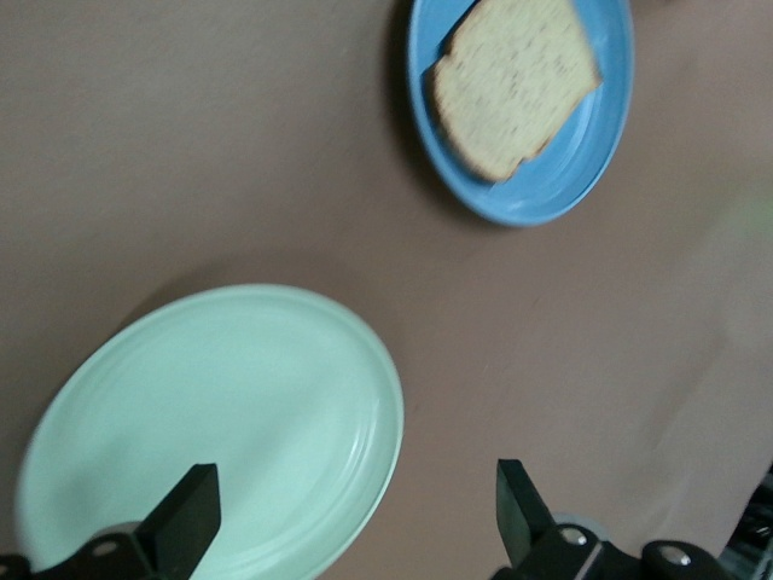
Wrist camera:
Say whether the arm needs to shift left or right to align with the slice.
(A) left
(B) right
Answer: B
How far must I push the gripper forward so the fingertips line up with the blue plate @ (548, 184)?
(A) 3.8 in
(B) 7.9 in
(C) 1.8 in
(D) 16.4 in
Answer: B
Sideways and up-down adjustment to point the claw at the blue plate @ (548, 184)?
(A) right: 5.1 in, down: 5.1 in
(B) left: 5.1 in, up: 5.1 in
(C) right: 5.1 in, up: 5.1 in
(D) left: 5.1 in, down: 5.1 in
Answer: C
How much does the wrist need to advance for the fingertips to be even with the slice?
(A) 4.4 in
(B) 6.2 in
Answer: B
